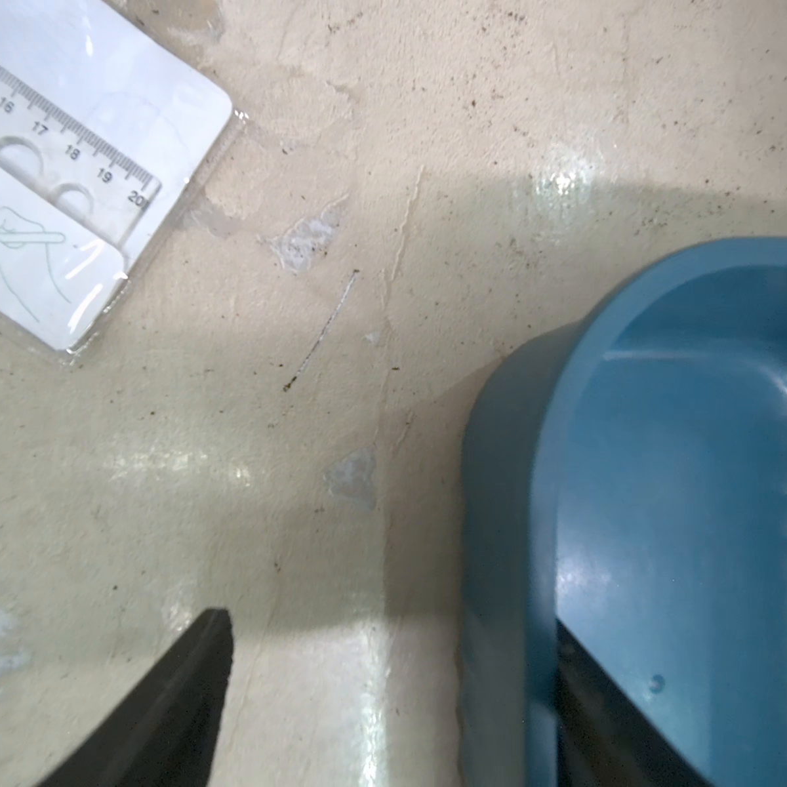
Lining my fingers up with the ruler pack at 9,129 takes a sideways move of 10 cm to the left.
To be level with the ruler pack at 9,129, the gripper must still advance 6 cm.
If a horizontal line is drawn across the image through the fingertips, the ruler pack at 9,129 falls above it.
